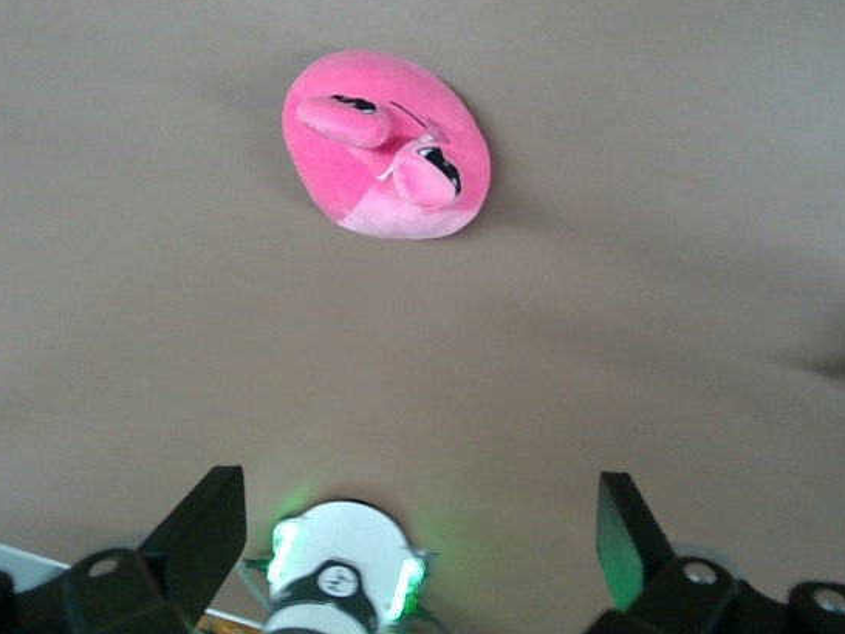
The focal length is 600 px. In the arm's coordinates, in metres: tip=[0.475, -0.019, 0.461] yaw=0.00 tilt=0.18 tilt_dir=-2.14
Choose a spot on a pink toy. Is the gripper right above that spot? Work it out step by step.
Pink toy: pixel (387, 150)
Spot straight below the gripper: (493, 237)
Error right in the picture ≈ -0.068 m
Error up in the picture ≈ 0.089 m
Picture right, in the arm's axes = (cos(yaw), sin(yaw)) = (cos(0.00), sin(0.00)) = (1.000, 0.000)
Picture up, in the arm's axes = (-sin(yaw), cos(yaw)) = (0.000, 1.000)
Move = error right × picture right + error up × picture up = -0.068 × (1.000, 0.000) + 0.089 × (0.000, 1.000) = (-0.068, 0.089) m
New position = tip + move = (0.475, -0.019) + (-0.068, 0.089) = (0.407, 0.070) m
Length of the move = √((-0.068)² + 0.089²) = 0.112 m
Lined up (within 0.02 m)? 0.112 ≥ 0.02, so no
